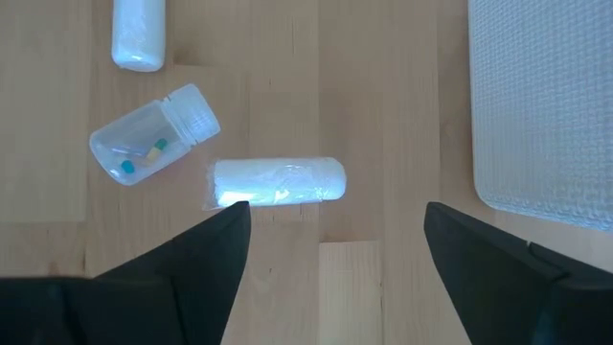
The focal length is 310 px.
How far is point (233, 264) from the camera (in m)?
0.099
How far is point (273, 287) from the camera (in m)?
0.196
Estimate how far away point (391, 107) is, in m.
0.225
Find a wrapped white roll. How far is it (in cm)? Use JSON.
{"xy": [278, 180], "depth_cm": 18.3}
